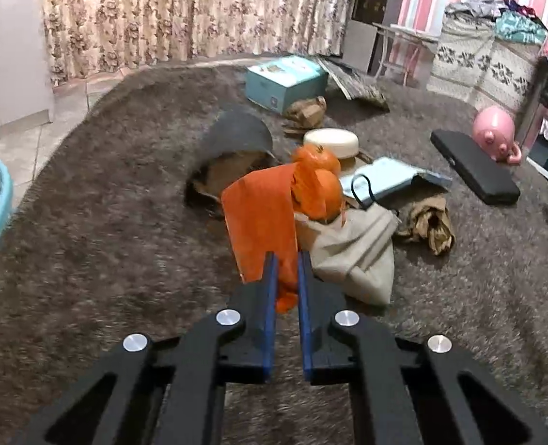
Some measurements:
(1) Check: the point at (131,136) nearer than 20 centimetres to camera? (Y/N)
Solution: N
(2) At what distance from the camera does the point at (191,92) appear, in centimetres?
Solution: Its depth is about 39.1 centimetres.
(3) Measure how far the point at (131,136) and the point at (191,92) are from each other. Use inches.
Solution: That's roughly 5.4 inches.
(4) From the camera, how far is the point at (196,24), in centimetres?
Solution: 191.6 centimetres, roughly.
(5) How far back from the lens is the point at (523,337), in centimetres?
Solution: 16.3 centimetres or so.
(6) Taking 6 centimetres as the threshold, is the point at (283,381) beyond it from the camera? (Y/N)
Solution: Y
